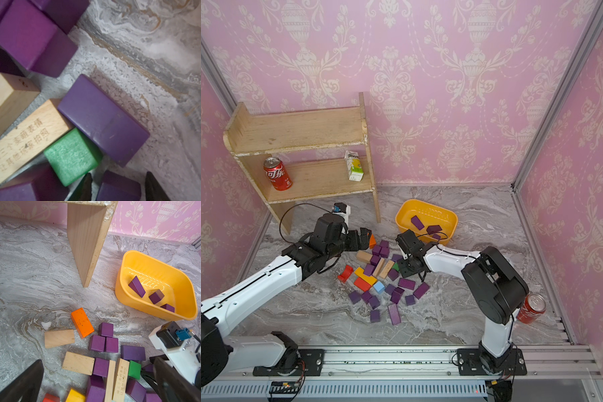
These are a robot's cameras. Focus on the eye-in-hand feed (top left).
The Euclidean distance from the gripper fingertips to the purple brick near (116, 197) is 15 mm.
